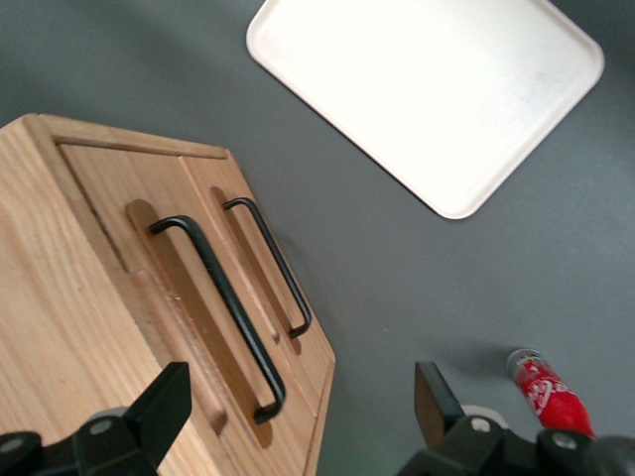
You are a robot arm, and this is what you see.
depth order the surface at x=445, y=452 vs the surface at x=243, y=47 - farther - the surface at x=243, y=47
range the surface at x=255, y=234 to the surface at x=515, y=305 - 14.6 inches
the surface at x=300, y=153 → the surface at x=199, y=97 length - 6.3 inches
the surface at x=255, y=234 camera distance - 18.6 inches
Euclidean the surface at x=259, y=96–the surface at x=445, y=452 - 20.3 inches
